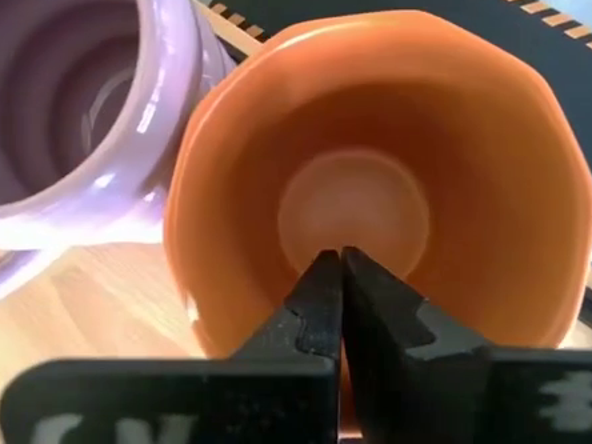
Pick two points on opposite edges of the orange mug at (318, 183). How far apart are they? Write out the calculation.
True span ≈ 9.0 cm
Endpoints: (172, 188), (590, 174)
Apparent span = √((590 − 172)² + (188 − 174)²) = 418 px
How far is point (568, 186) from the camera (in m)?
0.10
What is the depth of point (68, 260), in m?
0.34
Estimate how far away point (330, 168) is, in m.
0.15
